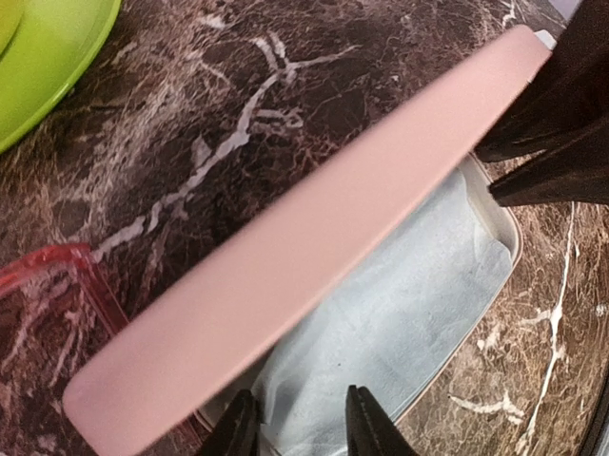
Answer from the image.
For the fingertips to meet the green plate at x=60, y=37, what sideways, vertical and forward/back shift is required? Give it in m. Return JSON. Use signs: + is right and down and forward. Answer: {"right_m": -0.118, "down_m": -0.127, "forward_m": 0.076}
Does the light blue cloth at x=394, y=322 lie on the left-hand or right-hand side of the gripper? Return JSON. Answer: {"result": "right"}
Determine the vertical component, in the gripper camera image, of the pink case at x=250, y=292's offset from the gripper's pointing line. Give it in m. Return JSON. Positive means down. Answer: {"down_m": -0.058}
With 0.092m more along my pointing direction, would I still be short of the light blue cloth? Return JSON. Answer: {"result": false}
